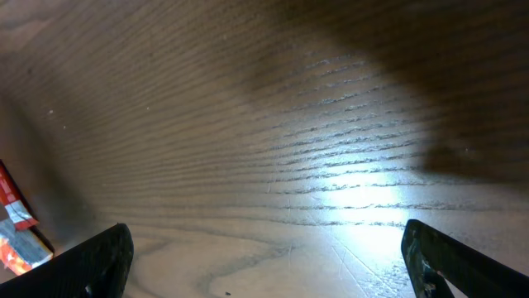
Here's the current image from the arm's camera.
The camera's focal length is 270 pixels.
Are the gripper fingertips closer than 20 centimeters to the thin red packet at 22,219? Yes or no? No.
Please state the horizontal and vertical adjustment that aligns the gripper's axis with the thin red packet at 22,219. 28.7 centimeters left; 13.9 centimeters down.
